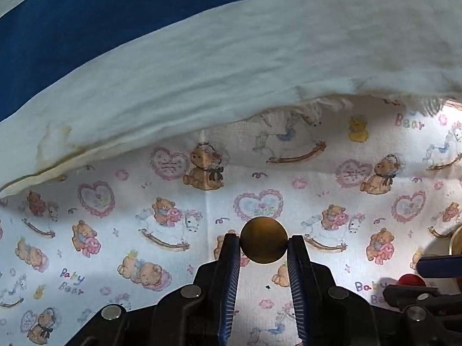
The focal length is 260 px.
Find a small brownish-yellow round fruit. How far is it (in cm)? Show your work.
Pixel: (262, 235)
Edge pixels: (240, 240), (287, 240)
Apparent span = 287 - 240 = 47 px
Physical span: about 2.2 cm
Depth = focal length * physical span / apparent span = 260 * 2.2 / 47 = 12.2 cm
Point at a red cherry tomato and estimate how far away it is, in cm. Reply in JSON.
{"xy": [408, 279], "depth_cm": 17.4}
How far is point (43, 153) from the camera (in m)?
0.095
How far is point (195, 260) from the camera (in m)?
0.198
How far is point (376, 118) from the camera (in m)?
0.161
